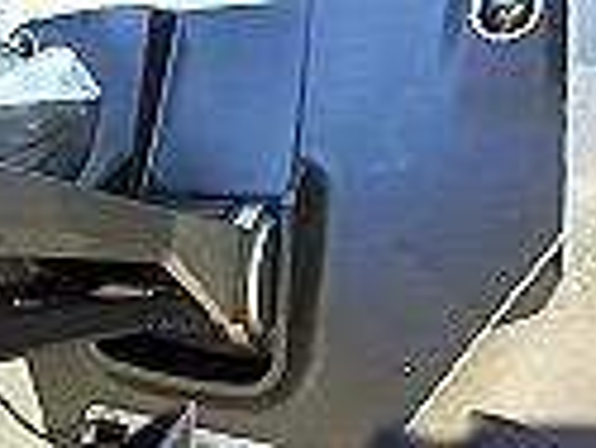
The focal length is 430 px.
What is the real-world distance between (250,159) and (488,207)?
0.763ft

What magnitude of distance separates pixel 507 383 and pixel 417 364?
1.100 feet

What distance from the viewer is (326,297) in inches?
15.47

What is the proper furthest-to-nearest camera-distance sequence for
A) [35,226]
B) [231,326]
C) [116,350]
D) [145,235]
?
[116,350] > [231,326] > [145,235] > [35,226]

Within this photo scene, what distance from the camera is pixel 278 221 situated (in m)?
0.38

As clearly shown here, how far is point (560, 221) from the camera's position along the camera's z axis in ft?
1.21

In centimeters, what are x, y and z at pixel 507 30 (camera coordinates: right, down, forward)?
(18.2, -16.9, 38.8)

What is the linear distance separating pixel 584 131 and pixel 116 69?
0.62m

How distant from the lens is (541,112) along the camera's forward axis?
0.38m

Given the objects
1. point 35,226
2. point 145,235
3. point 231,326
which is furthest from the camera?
point 231,326

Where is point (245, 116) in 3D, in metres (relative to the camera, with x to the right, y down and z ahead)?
(-0.058, -0.118, 0.468)

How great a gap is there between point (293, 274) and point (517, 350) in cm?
40.9

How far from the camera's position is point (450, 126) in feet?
1.30

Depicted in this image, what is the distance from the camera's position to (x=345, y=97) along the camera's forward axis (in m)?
0.42

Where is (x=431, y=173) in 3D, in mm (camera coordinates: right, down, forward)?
(120, -45, 397)

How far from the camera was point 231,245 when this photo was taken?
0.33 meters

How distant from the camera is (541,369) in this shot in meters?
0.62

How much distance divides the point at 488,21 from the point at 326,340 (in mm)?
319

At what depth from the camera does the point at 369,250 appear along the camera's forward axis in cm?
39.4

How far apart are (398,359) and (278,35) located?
1.168 feet

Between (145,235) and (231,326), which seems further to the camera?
(231,326)

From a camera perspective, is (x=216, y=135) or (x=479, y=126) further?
(x=216, y=135)
